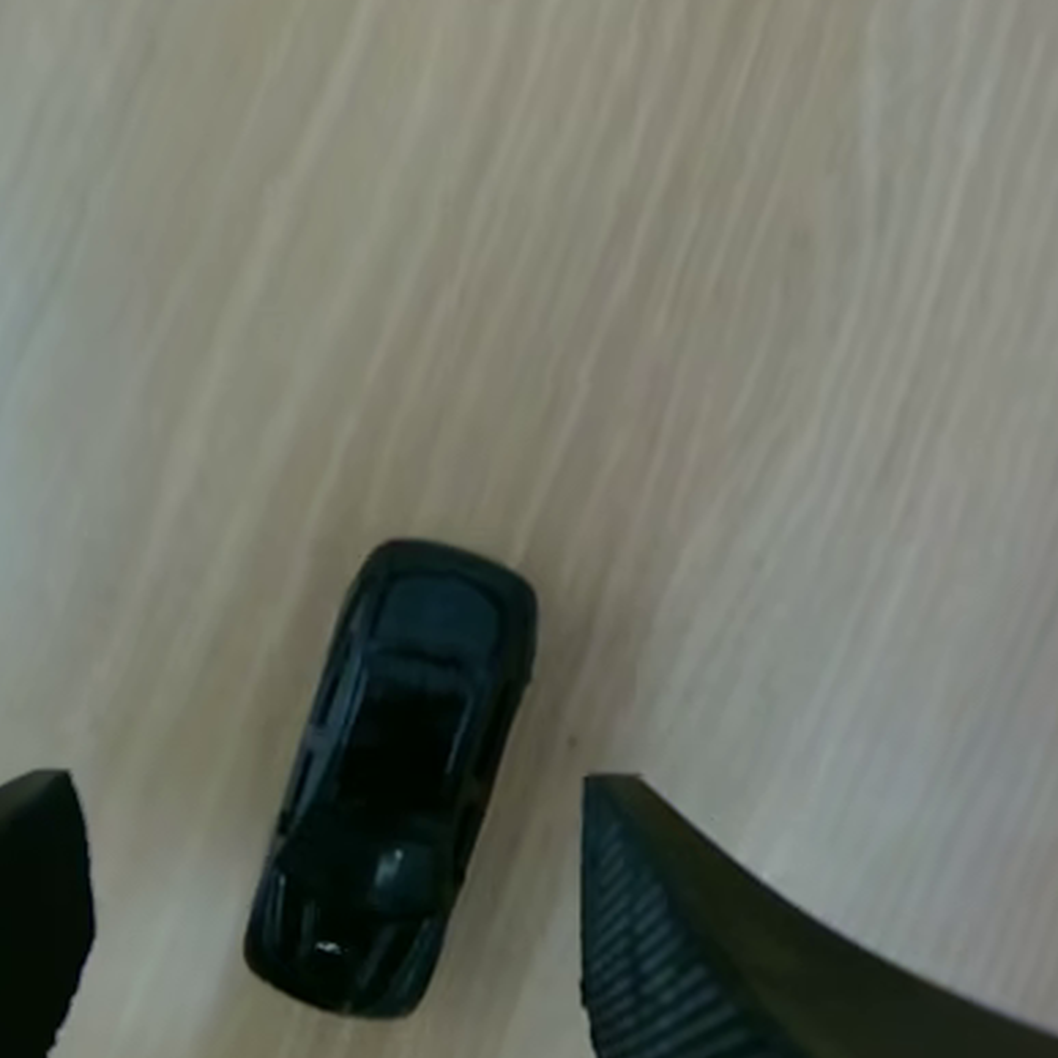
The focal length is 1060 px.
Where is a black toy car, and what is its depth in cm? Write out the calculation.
Pixel: (397, 775)
Edge pixels: (317, 1007), (464, 552)
Apparent span = √((464 − 317)² + (1007 − 552)²) = 478 px
True span ≈ 6.7 cm
Depth = focal length × true span ÷ apparent span = 1060 × 6.7 ÷ 478 = 14.9 cm
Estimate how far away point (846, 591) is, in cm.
16.5
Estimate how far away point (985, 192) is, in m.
0.166
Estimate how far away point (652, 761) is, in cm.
16.5
